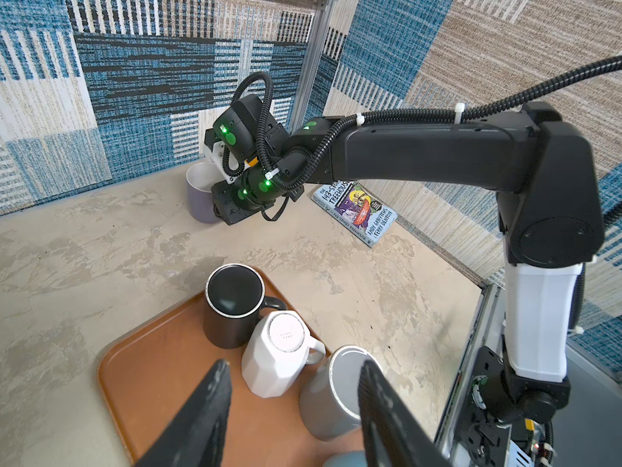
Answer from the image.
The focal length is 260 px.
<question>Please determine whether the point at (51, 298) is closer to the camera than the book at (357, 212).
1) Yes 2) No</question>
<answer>1</answer>
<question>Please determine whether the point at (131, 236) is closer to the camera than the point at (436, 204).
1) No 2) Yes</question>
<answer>2</answer>
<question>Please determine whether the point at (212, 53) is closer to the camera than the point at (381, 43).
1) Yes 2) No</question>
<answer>1</answer>
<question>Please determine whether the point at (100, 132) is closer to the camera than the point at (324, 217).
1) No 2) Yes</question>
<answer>2</answer>
